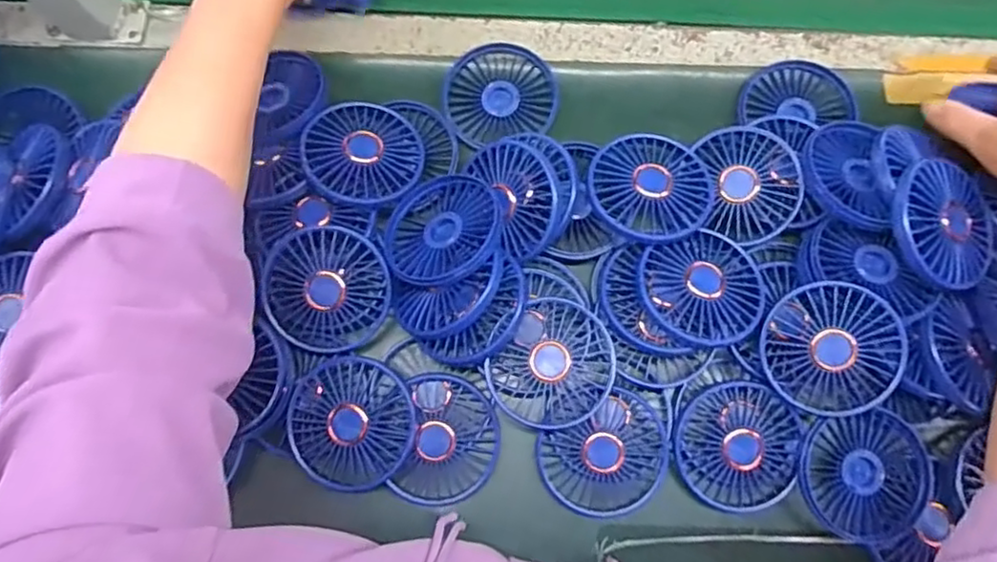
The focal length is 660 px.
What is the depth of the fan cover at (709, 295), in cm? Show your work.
Endpoints: (639, 288), (765, 288)
Physical size ~ 8.7 cm
Apparent size = 765 - 639 = 126 px
Distance = focal length * physical size / apparent size = 660 * 8.7 / 126 = 45.6 cm
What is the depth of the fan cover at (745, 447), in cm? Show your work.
Endpoints: (737, 381), (737, 512)
Physical size ~ 9.1 cm
Apparent size = 512 - 381 = 131 px
Distance = focal length * physical size / apparent size = 660 * 9.1 / 131 = 45.8 cm
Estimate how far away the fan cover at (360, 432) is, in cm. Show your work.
Endpoints: (351, 355), (351, 492)
Physical size ~ 9.5 cm
Apparent size = 492 - 355 = 137 px
Distance = focal length * physical size / apparent size = 660 * 9.5 / 137 = 45.8 cm
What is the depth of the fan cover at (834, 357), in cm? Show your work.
Endpoints: (759, 348), (907, 348)
Physical size ~ 10.0 cm
Apparent size = 907 - 759 = 148 px
Distance = focal length * physical size / apparent size = 660 * 10.0 / 148 = 44.6 cm
